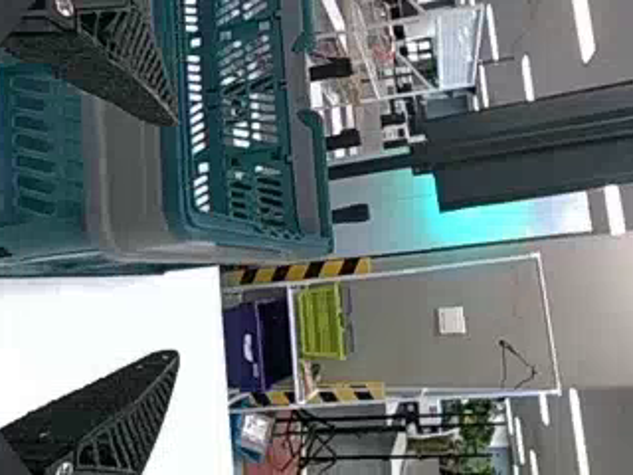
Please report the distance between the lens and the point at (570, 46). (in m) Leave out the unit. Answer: 4.03
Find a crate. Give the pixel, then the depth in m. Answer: (127, 169), 0.24 meters
